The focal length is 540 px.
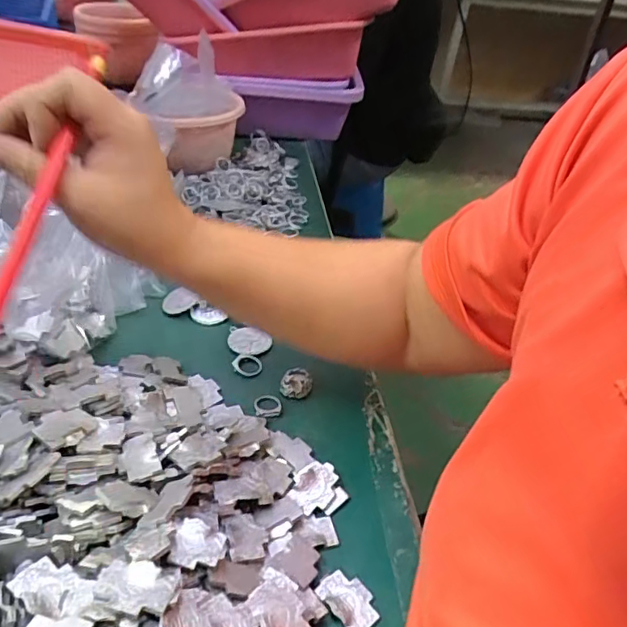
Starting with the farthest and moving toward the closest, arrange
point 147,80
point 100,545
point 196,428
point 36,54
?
point 147,80
point 36,54
point 196,428
point 100,545

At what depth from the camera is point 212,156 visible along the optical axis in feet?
2.23

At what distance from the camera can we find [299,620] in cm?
28.5

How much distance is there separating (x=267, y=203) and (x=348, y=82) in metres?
0.22

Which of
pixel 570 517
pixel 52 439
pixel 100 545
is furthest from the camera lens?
pixel 52 439

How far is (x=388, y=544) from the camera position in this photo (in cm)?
34.6

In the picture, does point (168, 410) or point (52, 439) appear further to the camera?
point (168, 410)

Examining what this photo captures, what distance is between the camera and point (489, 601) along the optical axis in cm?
21.0

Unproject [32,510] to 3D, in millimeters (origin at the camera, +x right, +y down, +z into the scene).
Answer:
(-160, 112, 310)

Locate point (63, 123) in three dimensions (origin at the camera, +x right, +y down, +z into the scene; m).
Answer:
(-0.128, -0.097, 0.279)

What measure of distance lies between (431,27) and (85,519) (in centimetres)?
106.3

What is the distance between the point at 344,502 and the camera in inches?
14.29

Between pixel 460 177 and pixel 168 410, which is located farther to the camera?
pixel 460 177

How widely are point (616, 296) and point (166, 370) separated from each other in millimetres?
334

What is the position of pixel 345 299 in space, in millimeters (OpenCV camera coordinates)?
(21, -9, 355)

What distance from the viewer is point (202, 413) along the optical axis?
1.336ft

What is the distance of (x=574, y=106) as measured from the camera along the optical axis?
237mm

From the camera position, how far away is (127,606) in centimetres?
24.8

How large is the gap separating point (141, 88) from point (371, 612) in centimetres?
60.9

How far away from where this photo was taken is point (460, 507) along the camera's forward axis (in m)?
0.25

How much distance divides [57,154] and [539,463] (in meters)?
0.27

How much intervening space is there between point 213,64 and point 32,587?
588mm

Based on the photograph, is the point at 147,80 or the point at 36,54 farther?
the point at 147,80
